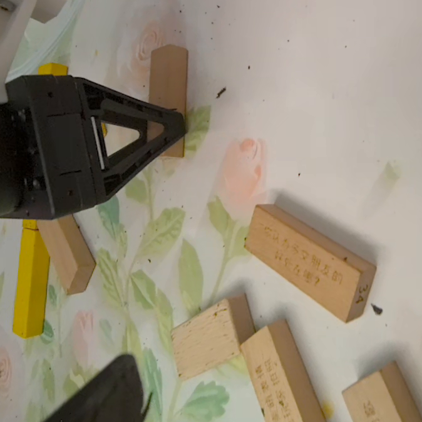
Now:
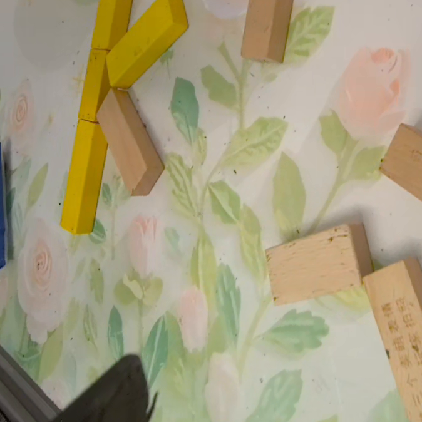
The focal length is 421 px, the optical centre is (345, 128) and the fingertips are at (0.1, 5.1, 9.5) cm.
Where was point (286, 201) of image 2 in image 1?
[189, 282]
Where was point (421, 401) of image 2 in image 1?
out of view
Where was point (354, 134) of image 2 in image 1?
[233, 215]
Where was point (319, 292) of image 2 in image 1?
[212, 364]
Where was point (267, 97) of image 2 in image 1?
[169, 190]
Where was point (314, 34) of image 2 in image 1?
[198, 131]
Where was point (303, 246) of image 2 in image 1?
[196, 323]
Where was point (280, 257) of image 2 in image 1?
[180, 335]
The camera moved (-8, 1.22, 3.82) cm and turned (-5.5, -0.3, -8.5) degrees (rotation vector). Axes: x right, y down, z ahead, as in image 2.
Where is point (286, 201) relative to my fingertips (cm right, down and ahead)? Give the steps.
Same point in image 1: (189, 282)
Lens distortion: small
With the camera's turn undone = (189, 282) rotated by (5.5, 0.3, 8.5) degrees = (178, 214)
Disparity in x = 178 - 286 = -108 px
Pixels from centre = 178 - 345 = -167 px
Depth = (focal length * move right - pixels from centre * move ahead) / disparity = (421 * (-8) - (-167) * 3.82) / (-108) = (-3368 - (-637.94)) / (-108) = -2730.06 / (-108) = 25.3 cm
Right of the camera: about -3.5 cm
Down from the camera: about 4.1 cm
Offset = (right, down, depth) - fingertips = (-3.5, 4.1, 25.3) - (0.1, 5.1, 9.5) = (-3.6, -1.0, 15.8) cm
Between the fingers? no
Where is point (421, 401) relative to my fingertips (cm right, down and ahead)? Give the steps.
Same point in image 1: out of view, so can't triangulate
Depth: about 18.5 cm
Right of the camera: about 3.4 cm
Down from the camera: about 11.2 cm
Offset = (right, down, depth) - fingertips = (3.4, 11.2, 18.5) - (0.1, 5.1, 9.5) = (3.3, 6.1, 9.0) cm
Between the fingers? no
